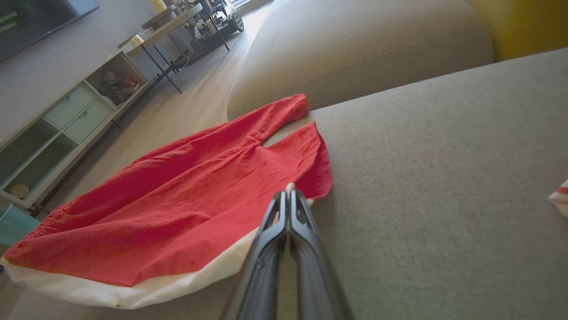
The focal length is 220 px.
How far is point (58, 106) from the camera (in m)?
1.530
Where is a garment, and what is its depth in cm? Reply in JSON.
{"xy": [147, 228], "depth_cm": 19.7}
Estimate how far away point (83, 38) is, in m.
1.858
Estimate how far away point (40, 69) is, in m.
1.615
